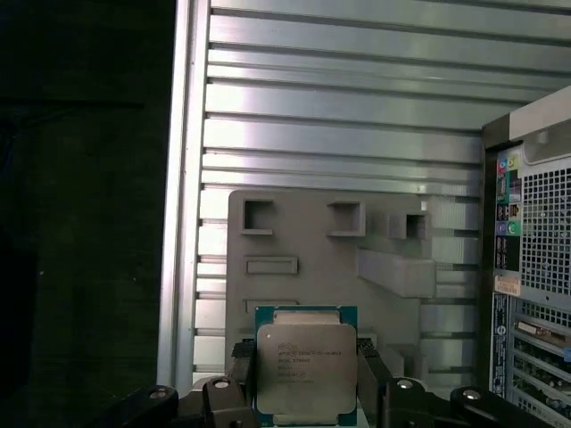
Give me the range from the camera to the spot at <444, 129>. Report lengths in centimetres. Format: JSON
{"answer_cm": 41.6}
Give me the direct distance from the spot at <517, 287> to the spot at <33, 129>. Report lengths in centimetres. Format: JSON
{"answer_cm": 140.9}
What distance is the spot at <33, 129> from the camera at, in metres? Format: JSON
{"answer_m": 1.180}
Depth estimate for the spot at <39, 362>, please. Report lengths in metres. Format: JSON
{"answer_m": 1.166}
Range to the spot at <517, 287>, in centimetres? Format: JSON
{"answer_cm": 35.8}
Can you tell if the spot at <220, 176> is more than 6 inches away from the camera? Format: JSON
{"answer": true}
